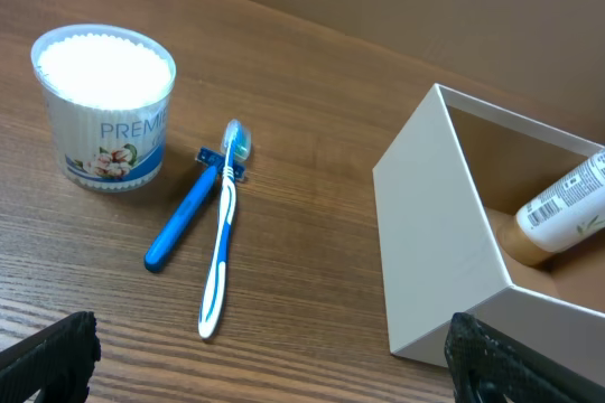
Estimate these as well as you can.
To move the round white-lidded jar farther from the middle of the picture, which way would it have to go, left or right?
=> left
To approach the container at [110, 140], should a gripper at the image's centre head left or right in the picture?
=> left
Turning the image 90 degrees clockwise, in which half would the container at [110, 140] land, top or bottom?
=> top
